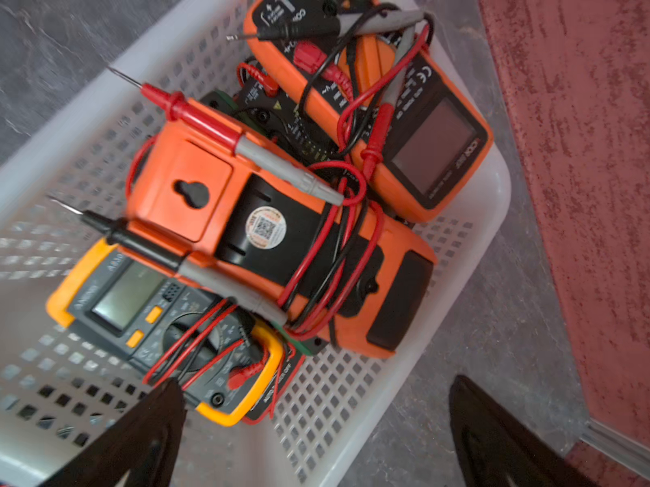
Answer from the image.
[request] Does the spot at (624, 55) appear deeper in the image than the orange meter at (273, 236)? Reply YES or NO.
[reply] YES
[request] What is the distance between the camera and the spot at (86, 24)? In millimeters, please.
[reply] approximately 203 mm
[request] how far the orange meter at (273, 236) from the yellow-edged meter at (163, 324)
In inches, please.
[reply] approximately 3.9 in
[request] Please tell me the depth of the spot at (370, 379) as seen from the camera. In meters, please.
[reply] approximately 0.233 m
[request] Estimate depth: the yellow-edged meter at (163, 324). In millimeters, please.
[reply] approximately 172 mm
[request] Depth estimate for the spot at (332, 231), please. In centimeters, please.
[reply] approximately 14.4 cm
